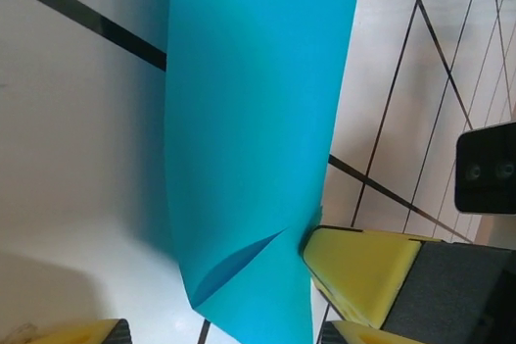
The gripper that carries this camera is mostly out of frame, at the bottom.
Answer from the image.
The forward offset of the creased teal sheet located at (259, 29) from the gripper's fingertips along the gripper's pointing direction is 5 cm.
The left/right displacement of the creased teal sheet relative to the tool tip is 1 cm right.
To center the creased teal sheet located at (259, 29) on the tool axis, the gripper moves 1 cm right and 7 cm up.
